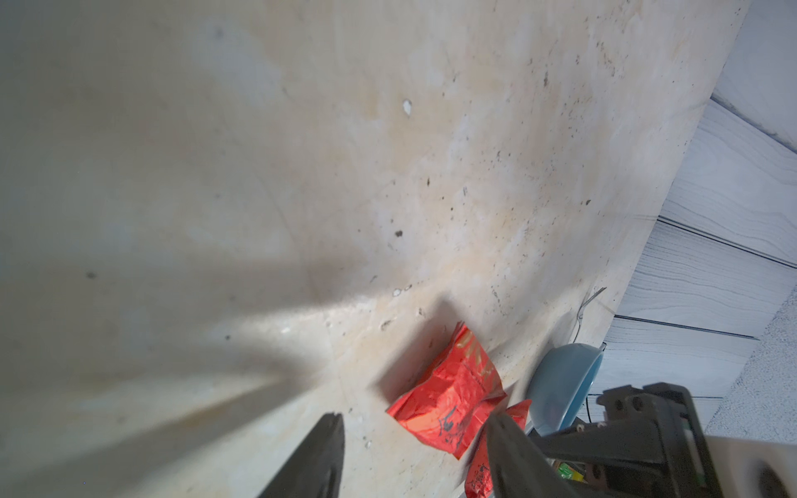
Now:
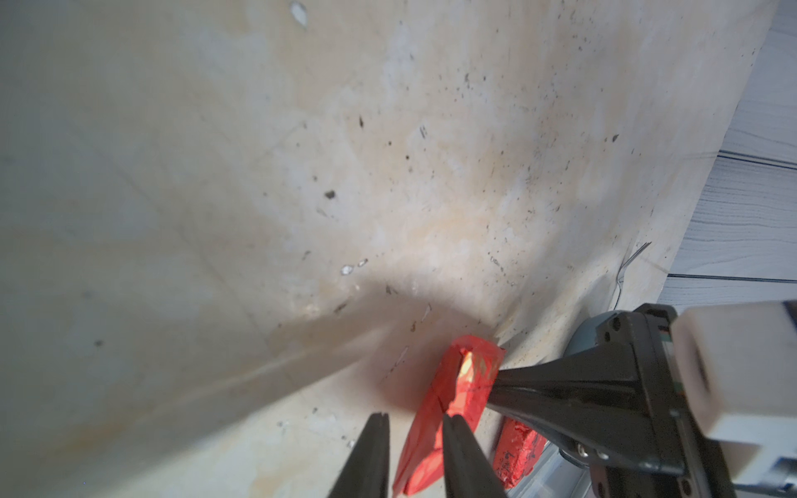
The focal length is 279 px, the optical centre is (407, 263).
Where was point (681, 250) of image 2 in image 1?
[626, 295]
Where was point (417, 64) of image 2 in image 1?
[470, 143]
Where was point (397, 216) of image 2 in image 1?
[437, 252]
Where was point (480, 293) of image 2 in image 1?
[481, 320]
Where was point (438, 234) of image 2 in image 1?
[460, 269]
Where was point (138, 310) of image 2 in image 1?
[260, 312]
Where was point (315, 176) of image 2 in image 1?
[392, 219]
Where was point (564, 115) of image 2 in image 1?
[556, 183]
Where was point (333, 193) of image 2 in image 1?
[400, 232]
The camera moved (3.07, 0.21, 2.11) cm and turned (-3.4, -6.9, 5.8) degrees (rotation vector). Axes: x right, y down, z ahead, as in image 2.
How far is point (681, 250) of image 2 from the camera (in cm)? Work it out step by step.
In image 1: (626, 295)
Lens distortion: small
Without the rotation = (626, 295) rotated by (3.4, 6.9, -5.8) degrees = (687, 254)
Shift in x = 687 − 681 = 6 px, too small to triangulate
Depth by eye ≈ 53.4 cm
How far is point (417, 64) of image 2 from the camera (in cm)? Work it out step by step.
In image 1: (470, 143)
Lens distortion: small, but non-square pixels can throw off triangulation
Depth by eye ≈ 8.6 cm
